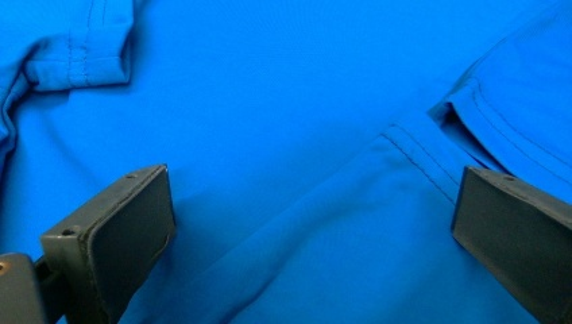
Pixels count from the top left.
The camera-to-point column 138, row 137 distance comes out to 11.5 cm.
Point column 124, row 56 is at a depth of 12.7 cm.
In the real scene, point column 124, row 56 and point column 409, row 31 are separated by 13.1 cm, point to point.
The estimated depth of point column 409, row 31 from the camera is 13.9 cm.
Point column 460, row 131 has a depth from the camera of 12.0 cm.
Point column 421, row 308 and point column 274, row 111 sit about 8.7 cm from each other.
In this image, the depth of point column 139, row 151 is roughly 11.2 cm.
